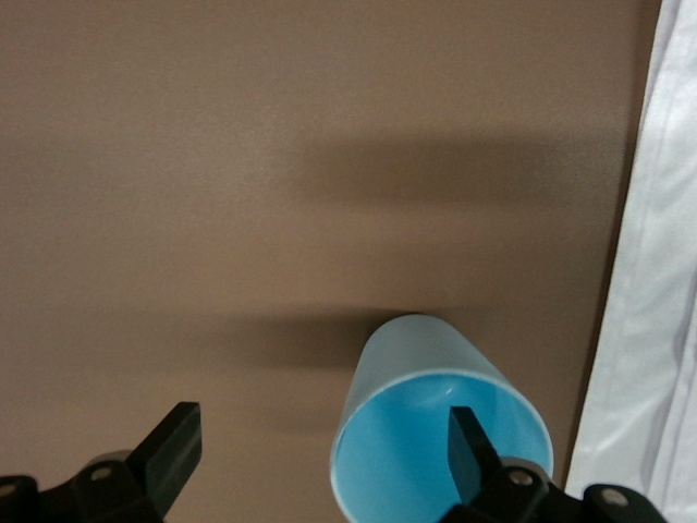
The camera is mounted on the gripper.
Query: How far does the spot at (81,111) sit from the spot at (498,323) in metres?
Result: 0.230
Query: Check whether the camera can see a blue cup.
Result: Yes
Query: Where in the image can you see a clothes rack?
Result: No clothes rack in view
Query: the depth at the spot at (236,438) in metres?
Result: 0.237
